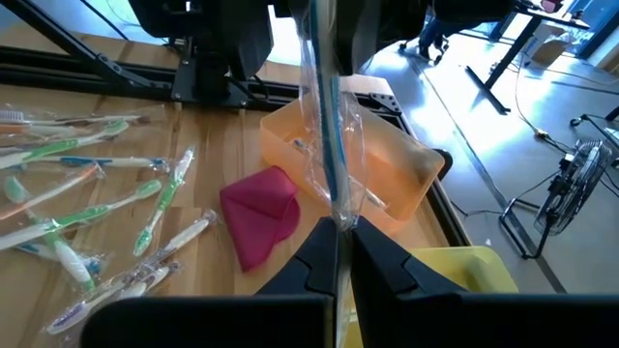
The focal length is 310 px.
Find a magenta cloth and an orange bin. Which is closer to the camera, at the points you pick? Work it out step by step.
Magenta cloth: pixel (259, 215), depth ≈ 41.3 cm
Orange bin: pixel (388, 164), depth ≈ 56.0 cm
Depths: 41.3 < 56.0
Closer to the camera: magenta cloth
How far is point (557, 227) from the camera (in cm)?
158.3
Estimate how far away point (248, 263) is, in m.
0.367
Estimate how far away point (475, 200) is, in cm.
190.4
